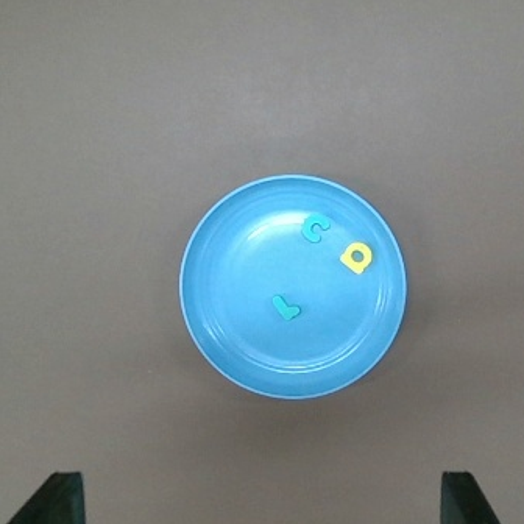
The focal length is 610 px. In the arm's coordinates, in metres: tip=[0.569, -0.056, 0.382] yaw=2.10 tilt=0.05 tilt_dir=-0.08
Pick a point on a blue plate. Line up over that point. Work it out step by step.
Blue plate: at (292, 272)
Going straight down, the gripper lands at: (303, 272)
Error right in the image ≈ -0.009 m
Error up in the image ≈ 0.000 m
Image right, in the arm's axes = (cos(yaw), sin(yaw)) = (cos(2.10), sin(2.10)) = (-0.505, 0.863)
Image up, in the arm's axes = (-sin(yaw), cos(yaw)) = (-0.863, -0.505)
Move = error right × image right + error up × image up = -0.009 × (-0.505, 0.863) + 0.000 × (-0.863, -0.505) = (0.005, -0.008) m
Goal = tip + move = (0.569, -0.056) + (0.005, -0.008) = (0.574, -0.064) m
Length of the move = √(0.005² + (-0.008)²) = 0.009 m
Lined up before moving (within 0.02 m)? 0.009 < 0.02, so yes
